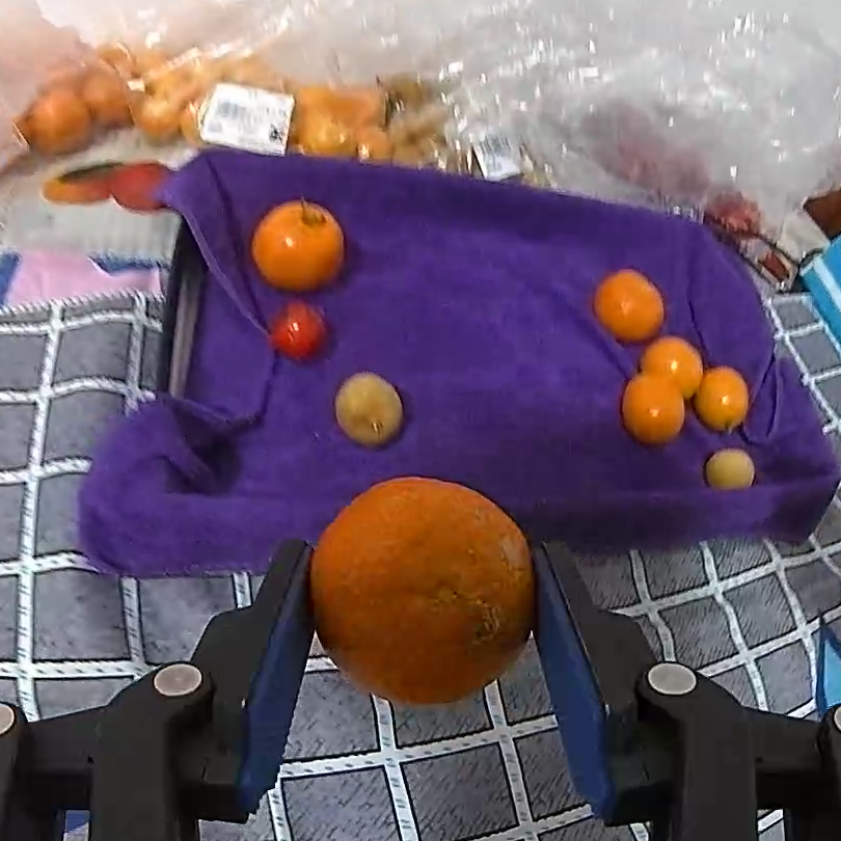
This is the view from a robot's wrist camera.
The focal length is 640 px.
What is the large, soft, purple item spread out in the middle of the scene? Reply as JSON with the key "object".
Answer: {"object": "towel"}
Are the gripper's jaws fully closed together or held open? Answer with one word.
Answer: Open
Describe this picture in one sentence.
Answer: A gripper holds an orange in front of a purple cloth with several small round fruits on it, with plastic bags of more fruit behind and a grey checked fabric underneath.
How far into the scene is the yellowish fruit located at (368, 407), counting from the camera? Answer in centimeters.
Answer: 24.9
